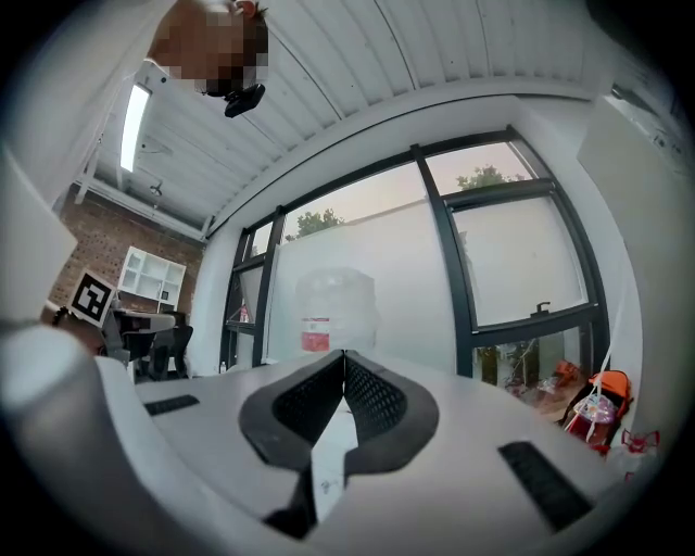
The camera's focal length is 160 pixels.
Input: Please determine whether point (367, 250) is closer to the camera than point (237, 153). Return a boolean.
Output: True
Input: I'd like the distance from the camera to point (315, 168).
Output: 1.51 m.
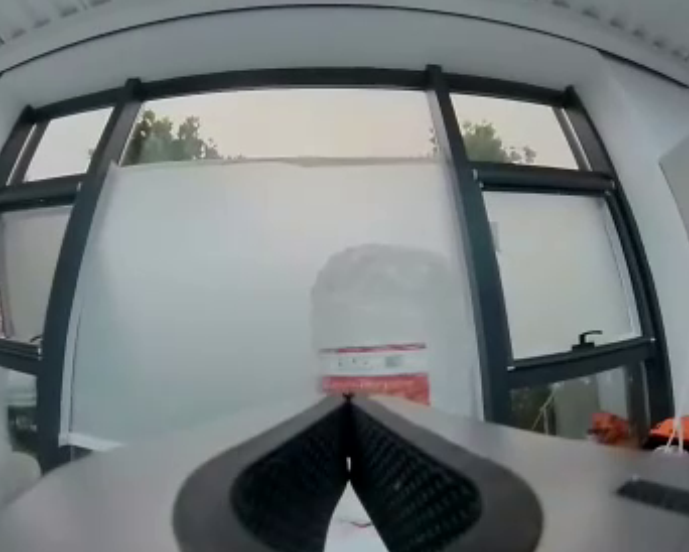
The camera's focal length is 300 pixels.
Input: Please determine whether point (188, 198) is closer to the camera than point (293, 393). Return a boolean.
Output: False
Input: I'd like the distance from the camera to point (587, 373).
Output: 1.02 m.
